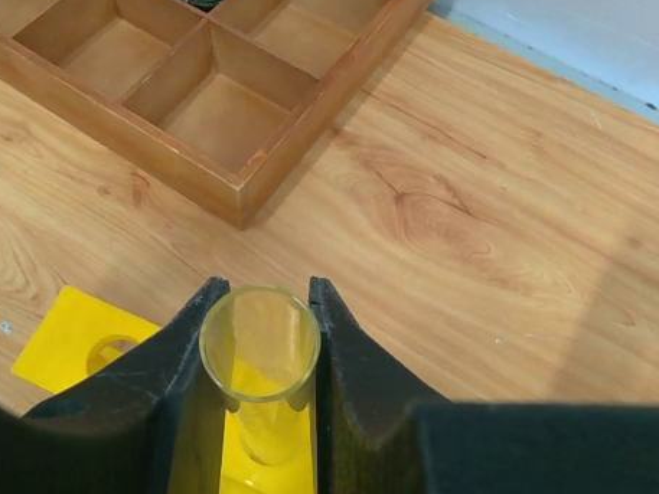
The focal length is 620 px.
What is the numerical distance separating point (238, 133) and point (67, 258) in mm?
128

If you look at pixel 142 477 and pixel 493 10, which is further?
pixel 493 10

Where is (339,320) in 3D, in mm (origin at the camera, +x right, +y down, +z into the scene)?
(2, 13, 114)

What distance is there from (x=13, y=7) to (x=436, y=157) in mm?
311

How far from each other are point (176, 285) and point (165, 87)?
0.122 m

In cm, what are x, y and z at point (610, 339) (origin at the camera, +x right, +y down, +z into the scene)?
(15.5, 5.1, 35.4)

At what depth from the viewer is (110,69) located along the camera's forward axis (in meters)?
0.397

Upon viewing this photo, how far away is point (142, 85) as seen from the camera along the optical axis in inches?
13.60

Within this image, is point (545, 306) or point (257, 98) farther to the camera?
point (257, 98)

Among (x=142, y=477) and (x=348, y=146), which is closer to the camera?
(x=142, y=477)

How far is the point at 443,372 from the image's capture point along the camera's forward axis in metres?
0.336

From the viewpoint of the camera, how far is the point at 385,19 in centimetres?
38.2

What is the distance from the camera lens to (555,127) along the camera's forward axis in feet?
1.368

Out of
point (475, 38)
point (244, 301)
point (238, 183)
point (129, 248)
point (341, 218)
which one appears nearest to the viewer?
point (244, 301)

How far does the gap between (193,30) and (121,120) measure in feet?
0.248

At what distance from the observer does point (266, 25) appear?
42.6 centimetres

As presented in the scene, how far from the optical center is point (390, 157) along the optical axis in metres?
0.393

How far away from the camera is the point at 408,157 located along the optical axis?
395mm

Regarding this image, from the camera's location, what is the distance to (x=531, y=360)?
344 mm

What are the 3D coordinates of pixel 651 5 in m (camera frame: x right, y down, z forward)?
(0.206, -0.156, 0.400)

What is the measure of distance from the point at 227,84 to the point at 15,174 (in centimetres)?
14.4

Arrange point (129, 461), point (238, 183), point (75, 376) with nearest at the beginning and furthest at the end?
point (129, 461) → point (75, 376) → point (238, 183)

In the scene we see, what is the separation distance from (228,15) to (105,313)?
0.227 meters
